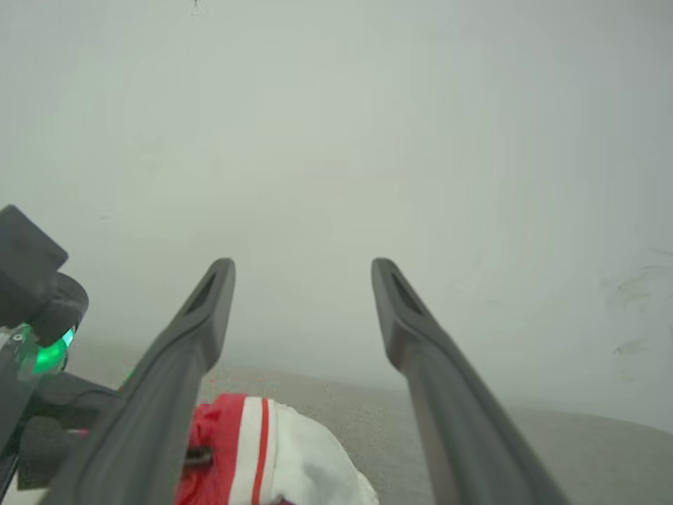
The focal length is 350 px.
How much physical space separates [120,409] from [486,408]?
0.068 meters

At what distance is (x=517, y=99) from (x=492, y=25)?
0.330 feet

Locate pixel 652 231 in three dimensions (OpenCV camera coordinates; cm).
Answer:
(42.5, -2.8, 48.7)

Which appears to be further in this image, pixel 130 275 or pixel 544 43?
pixel 130 275

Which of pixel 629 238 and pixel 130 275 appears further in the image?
pixel 130 275

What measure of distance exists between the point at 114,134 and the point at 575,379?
83.3cm

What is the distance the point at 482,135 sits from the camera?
0.483m

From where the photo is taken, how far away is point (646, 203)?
480mm

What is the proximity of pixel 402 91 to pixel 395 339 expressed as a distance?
0.472m

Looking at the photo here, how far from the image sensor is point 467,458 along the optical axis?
59 millimetres

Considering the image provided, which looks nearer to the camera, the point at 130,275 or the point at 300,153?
the point at 300,153

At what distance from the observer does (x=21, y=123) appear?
21.51 inches

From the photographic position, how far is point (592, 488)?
299 millimetres

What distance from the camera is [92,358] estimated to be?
0.419m

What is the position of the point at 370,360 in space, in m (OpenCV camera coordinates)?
(0.054, 0.177, 0.572)

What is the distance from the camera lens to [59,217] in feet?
1.894

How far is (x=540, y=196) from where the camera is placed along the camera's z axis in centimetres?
49.2

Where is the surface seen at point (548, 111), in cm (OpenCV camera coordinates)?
(27.8, -18.6, 46.9)

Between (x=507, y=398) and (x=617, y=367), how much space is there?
16.0cm

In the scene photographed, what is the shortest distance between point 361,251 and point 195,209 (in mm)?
280

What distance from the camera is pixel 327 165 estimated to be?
51.1 centimetres
